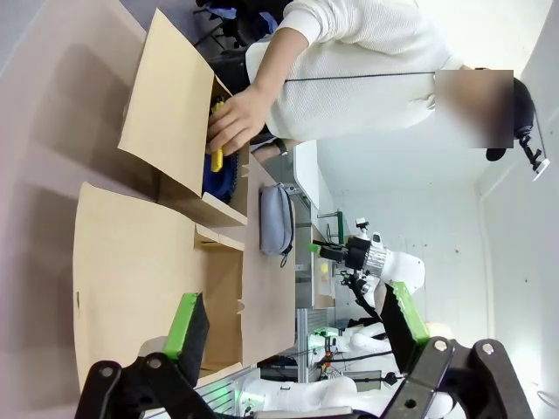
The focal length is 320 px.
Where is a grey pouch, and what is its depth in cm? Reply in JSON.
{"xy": [277, 217], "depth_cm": 95.1}
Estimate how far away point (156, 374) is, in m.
0.086
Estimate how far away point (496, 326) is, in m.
3.000
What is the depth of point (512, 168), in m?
2.959
